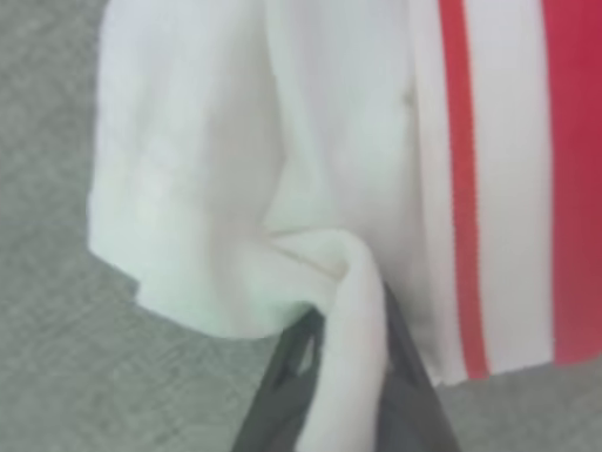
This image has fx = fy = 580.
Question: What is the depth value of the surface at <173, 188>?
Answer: About 3.7 in from the camera.

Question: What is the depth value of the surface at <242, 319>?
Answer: About 3.8 in from the camera.

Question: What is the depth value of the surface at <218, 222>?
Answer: About 3.7 in from the camera.

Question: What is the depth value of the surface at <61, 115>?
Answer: About 4.3 in from the camera.

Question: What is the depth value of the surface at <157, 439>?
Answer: About 4.7 in from the camera.

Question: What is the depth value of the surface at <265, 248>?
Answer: About 3.9 in from the camera.

